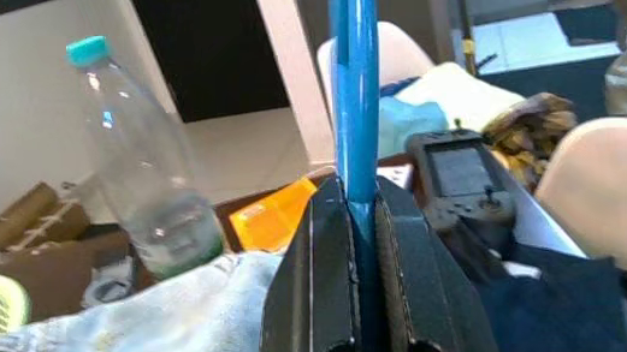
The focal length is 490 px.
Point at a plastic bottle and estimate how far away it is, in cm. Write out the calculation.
Position in the image: (141, 159)
Edges: (97, 169), (184, 136)
Size in the image = sqrt((184 - 97)^2 + (169 - 136)^2) = 93 px
True size ≈ 7.5 cm
Depth = focal length * true size / size in the image = 490 * 7.5 / 93 = 39.5 cm
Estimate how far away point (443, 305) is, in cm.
6.8
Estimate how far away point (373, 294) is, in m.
0.08
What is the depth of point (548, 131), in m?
1.01
